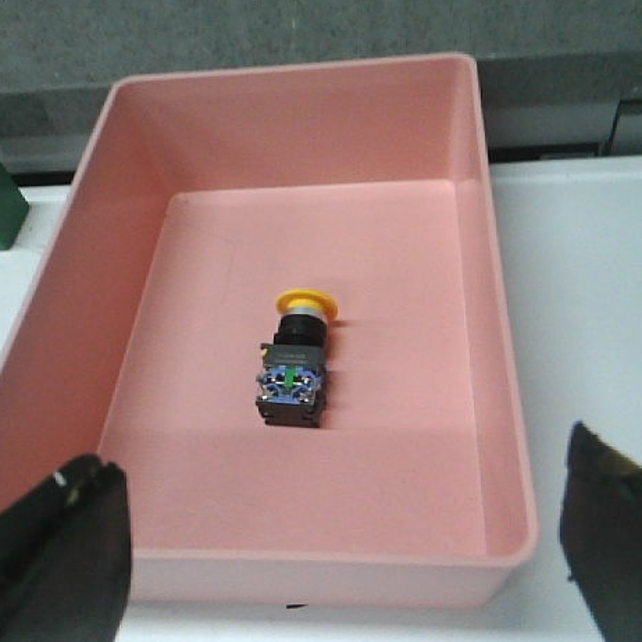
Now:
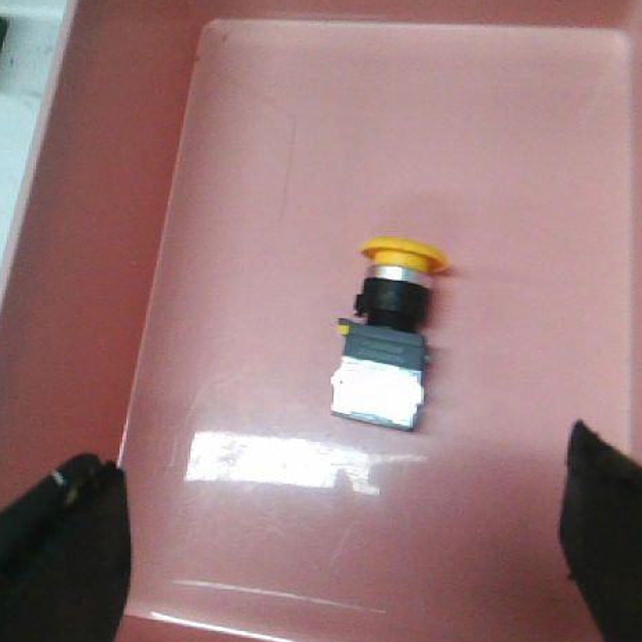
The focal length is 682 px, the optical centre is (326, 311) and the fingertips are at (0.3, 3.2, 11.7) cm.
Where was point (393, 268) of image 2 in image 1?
[299, 308]
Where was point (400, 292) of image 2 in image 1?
[305, 322]
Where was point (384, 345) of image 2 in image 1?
[293, 353]
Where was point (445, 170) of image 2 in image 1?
[338, 264]
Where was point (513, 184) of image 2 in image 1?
[384, 268]
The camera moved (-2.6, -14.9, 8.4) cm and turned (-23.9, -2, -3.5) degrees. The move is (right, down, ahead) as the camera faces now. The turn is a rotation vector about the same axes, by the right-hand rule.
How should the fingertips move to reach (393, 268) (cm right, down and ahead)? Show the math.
Same point in image 1: (299, 308)
Lens distortion: small
Without the rotation = (299, 308) rotated by (23.9, 2, 3.5) degrees = (331, 4)
Parallax in y = 4 - 268 = -264 px
Pixels from centre = 4 - 311 = -307 px
Depth = (focal length · move down - pixels from centre · move ahead) / parallax = (682 · (-14.9) - (-307) · 8.4) / (-264) = (-10161.8 - (-2578.8)) / (-264) = -7583 / (-264) = 28.7 cm
Right of the camera = (x - centre x) · depth / focal length = (393 - 326) · 28.7 / 682 = 2.8 cm
Down from the camera = (y - centre y) · depth / focal length = (268 - 311) · 28.7 / 682 = -1.8 cm
Offset = (right, down, depth) - fingertips = (2.8, -1.8, 28.7) - (0.3, 3.2, 11.7) = (2.5, -5.0, 17.0) cm
Between the fingers? no
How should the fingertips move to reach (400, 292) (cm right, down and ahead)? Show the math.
Same point in image 1: (305, 322)
Lens distortion: small
Without the rotation = (305, 322) rotated by (23.9, 2, 3.5) degrees = (337, 21)
Parallax in y = 21 - 292 = -271 px
Pixels from centre = 21 - 311 = -290 px
Depth = (focal length · move down - pixels from centre · move ahead) / parallax = (682 · (-14.9) - (-290) · 8.4) / (-271) = (-10161.8 - (-2436)) / (-271) = -7725.8 / (-271) = 28.5 cm
Right of the camera = (x - centre x) · depth / focal length = (400 - 326) · 28.5 / 682 = 3.1 cm
Down from the camera = (y - centre y) · depth / focal length = (292 - 311) · 28.5 / 682 = -0.8 cm
Offset = (right, down, depth) - fingertips = (3.1, -0.8, 28.5) - (0.3, 3.2, 11.7) = (2.8, -4.0, 16.8) cm
Between the fingers? no
